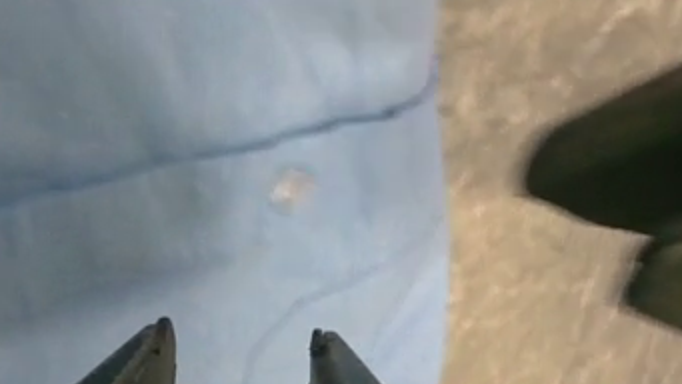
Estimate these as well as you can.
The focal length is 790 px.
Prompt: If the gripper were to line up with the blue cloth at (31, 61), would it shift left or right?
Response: From what I can see, left.

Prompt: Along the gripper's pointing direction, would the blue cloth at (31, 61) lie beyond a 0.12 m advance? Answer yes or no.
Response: no

